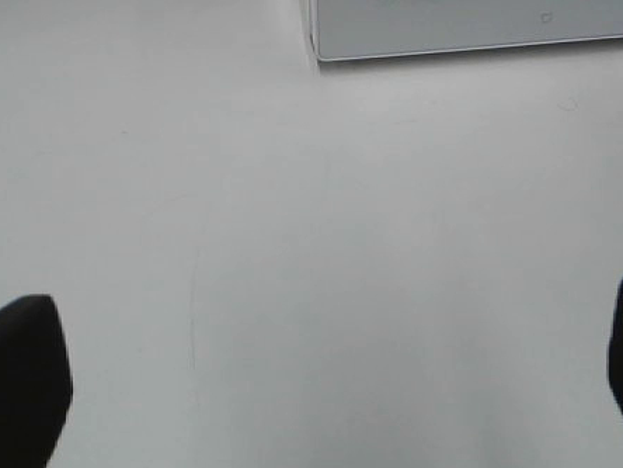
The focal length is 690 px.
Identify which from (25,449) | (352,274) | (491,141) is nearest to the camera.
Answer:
(25,449)

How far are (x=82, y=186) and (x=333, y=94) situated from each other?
0.190 m

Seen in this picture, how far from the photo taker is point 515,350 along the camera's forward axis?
38.7 cm

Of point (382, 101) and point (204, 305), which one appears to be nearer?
point (204, 305)

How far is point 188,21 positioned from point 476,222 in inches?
11.88

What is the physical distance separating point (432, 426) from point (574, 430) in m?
0.072

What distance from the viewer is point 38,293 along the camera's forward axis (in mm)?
423

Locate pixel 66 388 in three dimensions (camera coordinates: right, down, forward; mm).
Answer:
(-43, 27, 127)

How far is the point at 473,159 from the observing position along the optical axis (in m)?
0.472

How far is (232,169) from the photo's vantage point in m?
0.476

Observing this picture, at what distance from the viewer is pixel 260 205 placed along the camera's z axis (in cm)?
45.6

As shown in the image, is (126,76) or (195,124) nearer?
(195,124)

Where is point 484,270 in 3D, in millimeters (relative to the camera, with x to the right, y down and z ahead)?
(105, 22, 419)

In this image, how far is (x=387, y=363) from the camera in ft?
1.266

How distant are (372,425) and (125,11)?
1.343 feet

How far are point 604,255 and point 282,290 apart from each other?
0.649 ft

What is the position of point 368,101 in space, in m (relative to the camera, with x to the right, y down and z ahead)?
(0.042, -0.098, 0.509)

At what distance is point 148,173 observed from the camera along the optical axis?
476mm

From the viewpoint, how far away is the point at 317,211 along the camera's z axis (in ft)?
1.481

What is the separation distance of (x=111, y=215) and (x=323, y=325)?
0.160m

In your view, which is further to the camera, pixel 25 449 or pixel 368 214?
pixel 368 214

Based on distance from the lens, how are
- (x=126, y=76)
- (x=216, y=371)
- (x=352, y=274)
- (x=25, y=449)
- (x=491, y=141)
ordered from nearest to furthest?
(x=25, y=449), (x=216, y=371), (x=352, y=274), (x=491, y=141), (x=126, y=76)

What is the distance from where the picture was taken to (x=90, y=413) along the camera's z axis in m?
0.377
